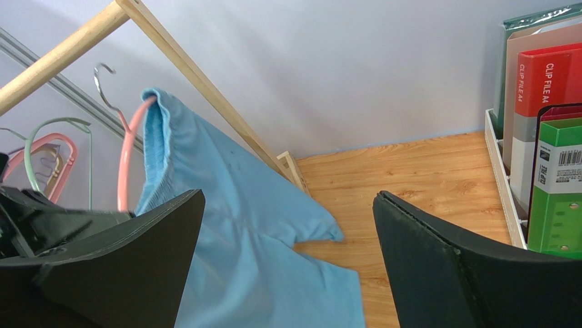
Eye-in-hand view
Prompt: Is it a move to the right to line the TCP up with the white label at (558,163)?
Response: Yes.

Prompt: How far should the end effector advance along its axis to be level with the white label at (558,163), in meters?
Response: It's 0.116 m.

